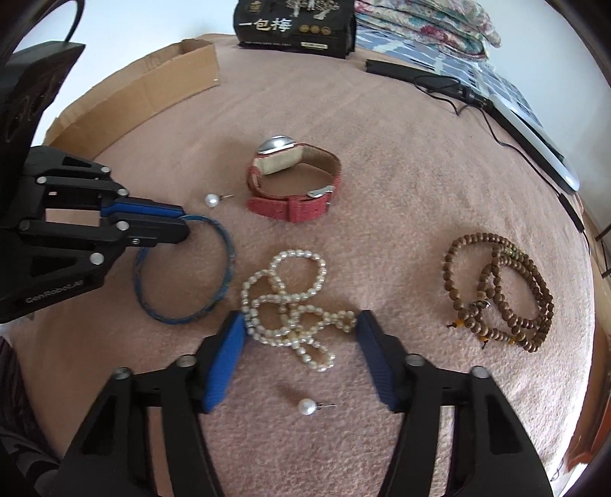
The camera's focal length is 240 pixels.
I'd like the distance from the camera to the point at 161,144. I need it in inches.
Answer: 7.1 in
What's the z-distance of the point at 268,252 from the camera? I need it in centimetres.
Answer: 12.9 cm
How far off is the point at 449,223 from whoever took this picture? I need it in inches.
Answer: 5.5 in
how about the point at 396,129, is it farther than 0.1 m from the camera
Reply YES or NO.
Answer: YES
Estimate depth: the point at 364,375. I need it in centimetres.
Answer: 10.1 cm
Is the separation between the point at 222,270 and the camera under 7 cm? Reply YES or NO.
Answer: NO
